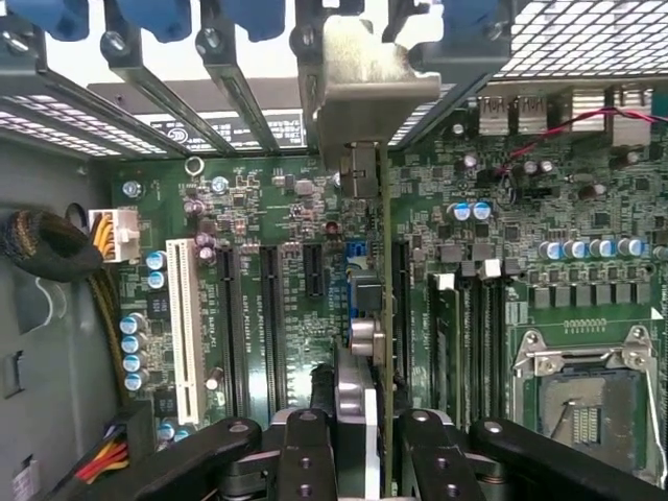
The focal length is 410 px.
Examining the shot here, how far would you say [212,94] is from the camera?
11.1 centimetres

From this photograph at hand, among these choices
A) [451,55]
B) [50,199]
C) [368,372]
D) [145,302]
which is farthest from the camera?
[145,302]

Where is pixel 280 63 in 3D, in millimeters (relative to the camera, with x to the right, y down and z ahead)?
(-12, -44, 93)

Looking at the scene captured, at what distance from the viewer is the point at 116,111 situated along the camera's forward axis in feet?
0.392

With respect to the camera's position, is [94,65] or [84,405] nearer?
[94,65]

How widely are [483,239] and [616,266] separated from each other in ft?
0.229

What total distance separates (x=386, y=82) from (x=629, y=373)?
0.205 m

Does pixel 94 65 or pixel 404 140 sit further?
pixel 404 140

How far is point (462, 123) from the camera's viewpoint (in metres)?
0.189

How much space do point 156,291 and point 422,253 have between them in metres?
0.130

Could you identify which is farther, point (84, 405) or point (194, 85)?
point (84, 405)

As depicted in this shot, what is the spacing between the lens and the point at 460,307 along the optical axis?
19.8 centimetres

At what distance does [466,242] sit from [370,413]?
0.118m

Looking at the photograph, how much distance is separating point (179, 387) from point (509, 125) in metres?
0.193

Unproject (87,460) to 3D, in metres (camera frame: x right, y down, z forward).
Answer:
(-0.098, 0.082, 0.162)

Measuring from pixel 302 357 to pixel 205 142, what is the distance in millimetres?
109

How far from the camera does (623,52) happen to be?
13.9 centimetres

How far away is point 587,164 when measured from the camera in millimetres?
201

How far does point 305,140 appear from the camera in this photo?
0.171m

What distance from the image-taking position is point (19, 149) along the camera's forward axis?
14.4 cm

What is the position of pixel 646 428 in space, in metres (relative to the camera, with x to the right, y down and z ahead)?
(0.162, 0.089, 0.210)

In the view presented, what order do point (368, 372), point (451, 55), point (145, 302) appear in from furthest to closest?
point (145, 302) → point (368, 372) → point (451, 55)

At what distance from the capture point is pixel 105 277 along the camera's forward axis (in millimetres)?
186
